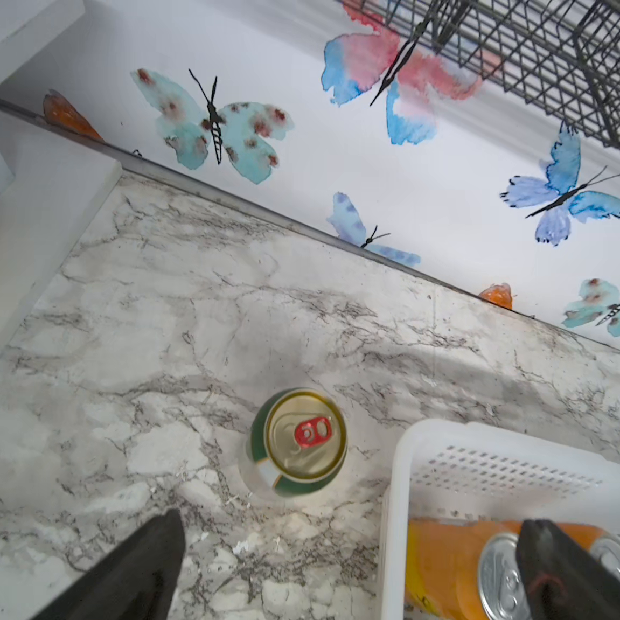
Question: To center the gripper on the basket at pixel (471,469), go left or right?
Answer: Right

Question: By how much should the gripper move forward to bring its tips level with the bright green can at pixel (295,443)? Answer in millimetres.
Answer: 107 mm

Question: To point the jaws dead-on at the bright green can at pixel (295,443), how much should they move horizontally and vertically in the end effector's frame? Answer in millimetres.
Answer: 33 mm to the left and 71 mm down

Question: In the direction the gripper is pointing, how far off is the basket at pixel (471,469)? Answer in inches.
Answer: 6.5 in

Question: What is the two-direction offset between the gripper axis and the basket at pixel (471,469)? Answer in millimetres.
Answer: 105 mm to the right and 153 mm down

